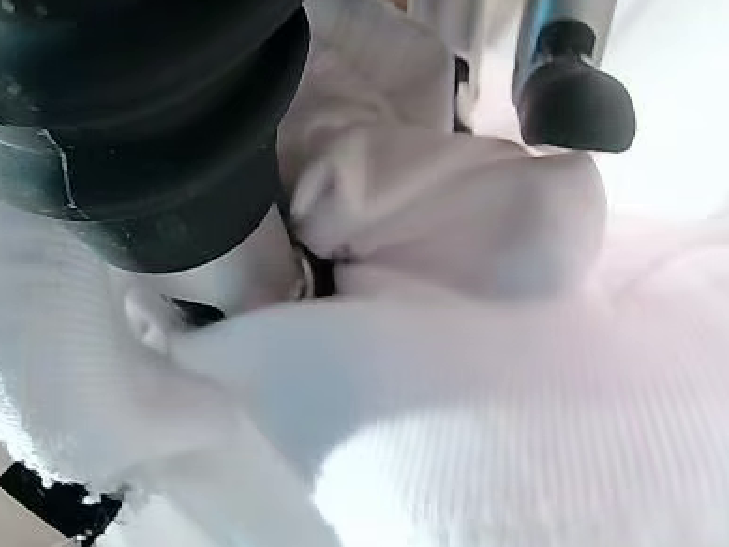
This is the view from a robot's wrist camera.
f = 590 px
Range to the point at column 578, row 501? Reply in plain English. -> The camera sees the point at column 578, row 501 at a depth of 9.5 cm.
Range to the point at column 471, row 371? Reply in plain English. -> The camera sees the point at column 471, row 371 at a depth of 10.2 cm.
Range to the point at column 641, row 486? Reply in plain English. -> The camera sees the point at column 641, row 486 at a depth of 9.5 cm.
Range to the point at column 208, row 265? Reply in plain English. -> The camera sees the point at column 208, row 265 at a depth of 8.9 cm.
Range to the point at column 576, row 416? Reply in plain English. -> The camera sees the point at column 576, row 416 at a depth of 10.1 cm.
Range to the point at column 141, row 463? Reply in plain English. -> The camera sees the point at column 141, row 463 at a depth of 9.5 cm.
